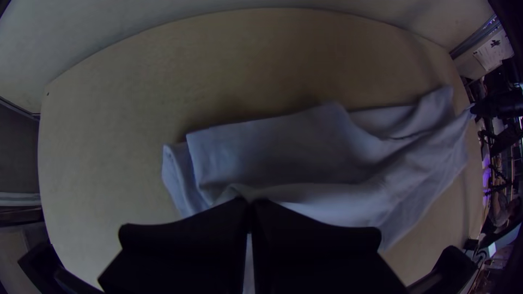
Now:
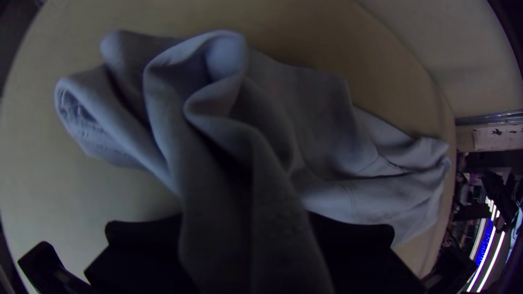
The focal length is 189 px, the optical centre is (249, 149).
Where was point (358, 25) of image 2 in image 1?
[272, 33]
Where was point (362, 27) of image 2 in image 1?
[277, 33]
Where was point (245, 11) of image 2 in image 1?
[161, 94]
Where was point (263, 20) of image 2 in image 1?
[175, 94]
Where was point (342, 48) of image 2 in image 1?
[253, 73]
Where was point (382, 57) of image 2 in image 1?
[311, 48]
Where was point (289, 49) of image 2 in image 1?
[199, 108]
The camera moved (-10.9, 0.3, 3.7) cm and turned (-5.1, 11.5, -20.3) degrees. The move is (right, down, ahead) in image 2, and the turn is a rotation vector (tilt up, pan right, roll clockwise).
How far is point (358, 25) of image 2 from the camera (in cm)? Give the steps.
Match in image 1: (272, 33)
Lens distortion: too large to triangulate
Depth ≈ 19.3 cm
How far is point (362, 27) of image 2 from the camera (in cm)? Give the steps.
Match in image 1: (277, 33)
Lens distortion: too large to triangulate
Depth ≈ 19.6 cm
